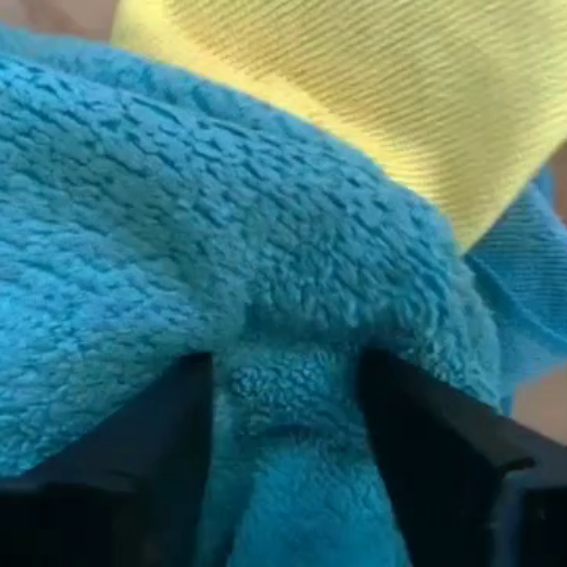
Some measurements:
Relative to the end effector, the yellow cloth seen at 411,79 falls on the right.
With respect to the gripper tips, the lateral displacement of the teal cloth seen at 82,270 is 1.6 inches left.
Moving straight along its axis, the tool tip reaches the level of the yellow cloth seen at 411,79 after 1.4 inches.
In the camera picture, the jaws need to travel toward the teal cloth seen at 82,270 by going up.
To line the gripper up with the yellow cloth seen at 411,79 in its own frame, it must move 2.3 inches up.
